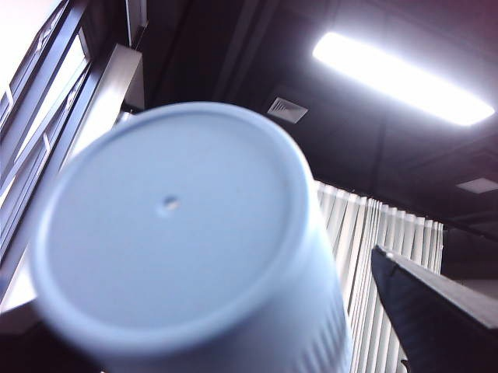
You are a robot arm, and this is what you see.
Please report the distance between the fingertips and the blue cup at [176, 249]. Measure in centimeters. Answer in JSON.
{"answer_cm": 6.4}
